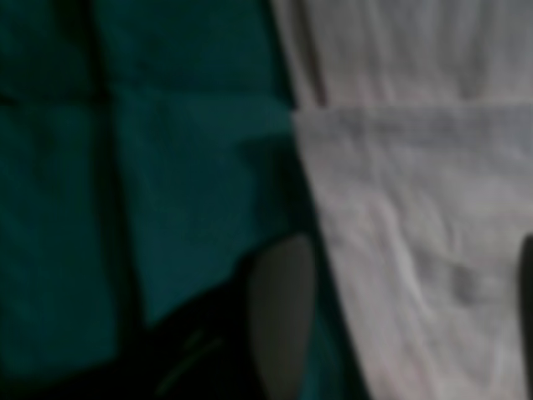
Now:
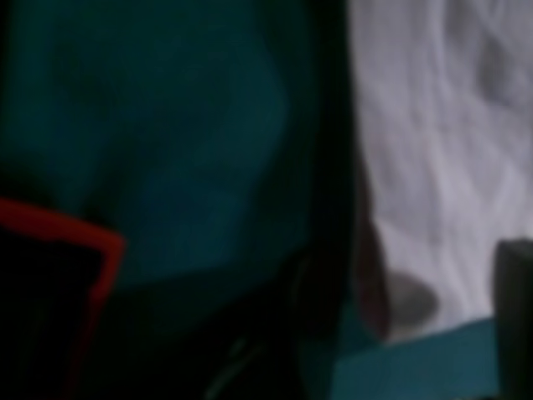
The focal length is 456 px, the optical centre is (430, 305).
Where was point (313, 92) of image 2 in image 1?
[337, 348]
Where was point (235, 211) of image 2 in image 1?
out of view
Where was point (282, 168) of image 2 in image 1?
out of view
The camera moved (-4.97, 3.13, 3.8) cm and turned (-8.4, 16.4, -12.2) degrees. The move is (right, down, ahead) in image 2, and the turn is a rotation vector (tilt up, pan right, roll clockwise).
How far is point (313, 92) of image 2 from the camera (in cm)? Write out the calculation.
Same point in image 1: (337, 348)
Lens distortion: small
Without the rotation = (337, 348) rotated by (8.4, -16.4, 12.2) degrees = (188, 244)
Disparity in y = 244 - 92 = 152 px
Pixels from centre = 244 - 305 = -61 px
Depth = (focal length * move down - pixels from centre * move ahead) / disparity = (456 * 3.13 - (-61) * 3.8) / 152 = (1427.28 - (-231.8)) / 152 = 1659.08 / 152 = 10.9 cm
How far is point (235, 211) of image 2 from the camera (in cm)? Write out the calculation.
Same point in image 1: out of view, so can't triangulate
Depth ≈ 10.6 cm
